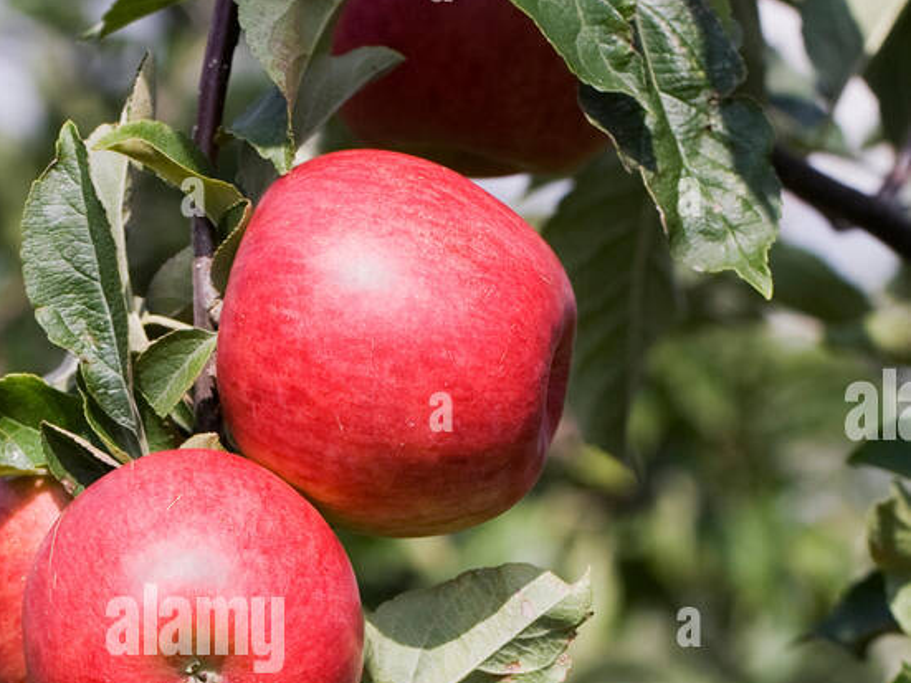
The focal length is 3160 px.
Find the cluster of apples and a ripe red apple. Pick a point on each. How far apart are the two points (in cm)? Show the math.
Cluster of apples: at (357, 442), depth ≈ 59.0 cm
Ripe red apple: at (392, 341), depth ≈ 59.1 cm
Gap across the image ≈ 2.0 cm
Depth gap = 59.1 - 59.0 = 0.1 cm
Distance = √(gap across the image² + depth gap²) = √(2.0² + 0.1²) = 2.0 cm
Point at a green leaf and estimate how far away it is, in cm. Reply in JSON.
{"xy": [645, 62], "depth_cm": 61.4}
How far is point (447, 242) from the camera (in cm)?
60.3
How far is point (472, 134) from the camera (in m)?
0.723
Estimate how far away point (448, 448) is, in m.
0.596
